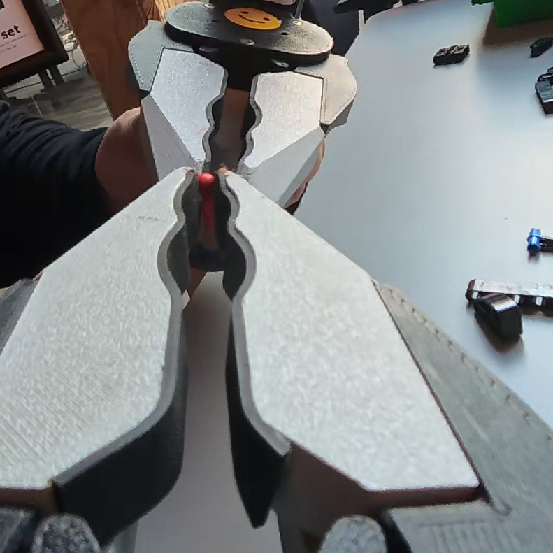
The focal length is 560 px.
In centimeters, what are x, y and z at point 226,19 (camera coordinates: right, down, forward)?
(-2.3, -11.5, 23.9)

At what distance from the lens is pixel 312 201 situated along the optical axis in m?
0.374

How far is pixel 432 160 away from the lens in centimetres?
37.0

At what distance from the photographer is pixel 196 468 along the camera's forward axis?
22.6 centimetres

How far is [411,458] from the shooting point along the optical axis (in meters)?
0.072

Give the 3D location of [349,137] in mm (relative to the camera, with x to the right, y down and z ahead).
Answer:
(54, -110, 439)

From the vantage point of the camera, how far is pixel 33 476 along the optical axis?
6.4 cm

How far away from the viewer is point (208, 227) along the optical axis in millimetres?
135

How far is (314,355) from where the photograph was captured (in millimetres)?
84

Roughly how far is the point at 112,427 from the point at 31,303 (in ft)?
0.094

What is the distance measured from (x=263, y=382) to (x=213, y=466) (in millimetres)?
159

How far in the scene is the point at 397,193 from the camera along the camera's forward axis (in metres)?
0.350

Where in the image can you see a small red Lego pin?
(204, 211)
